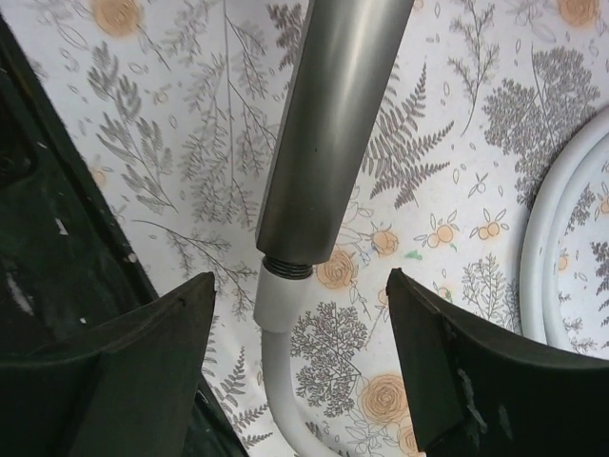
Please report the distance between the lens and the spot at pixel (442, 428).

9.2 centimetres

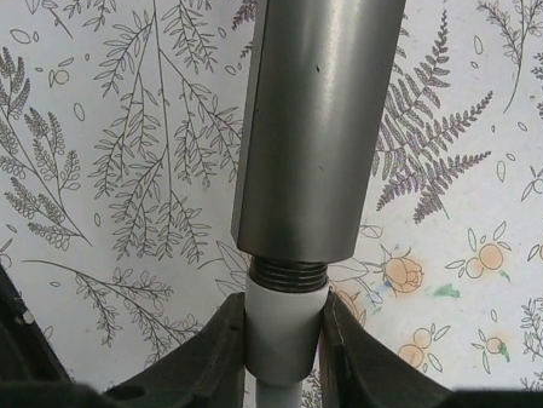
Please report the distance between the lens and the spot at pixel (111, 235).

21.1 centimetres

